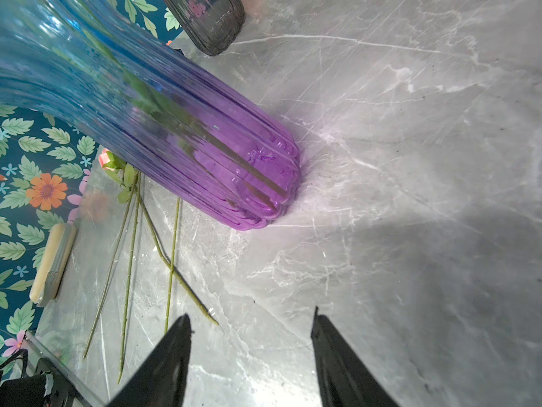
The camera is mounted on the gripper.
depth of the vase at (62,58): 128 millimetres.
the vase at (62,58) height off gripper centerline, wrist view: 94 millimetres up.
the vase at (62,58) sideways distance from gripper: 104 millimetres to the left.
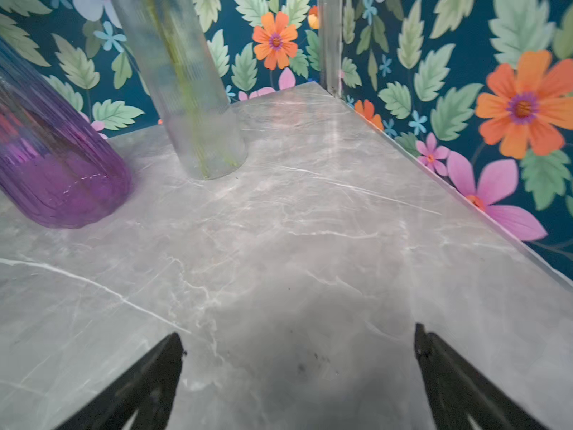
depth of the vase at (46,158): 234 millimetres.
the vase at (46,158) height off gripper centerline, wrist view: 21 millimetres up.
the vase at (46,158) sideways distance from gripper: 243 millimetres to the left.
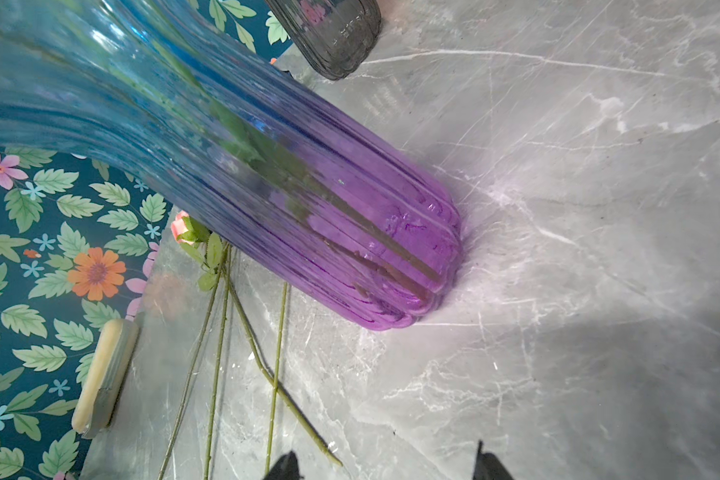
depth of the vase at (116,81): 129 millimetres.
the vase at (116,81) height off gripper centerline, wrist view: 95 millimetres up.
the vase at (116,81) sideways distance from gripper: 103 millimetres to the left.
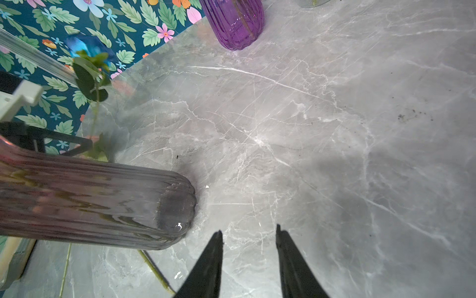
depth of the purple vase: 307 millimetres.
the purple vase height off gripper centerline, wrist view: 143 millimetres up.
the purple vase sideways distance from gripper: 20 millimetres to the left.
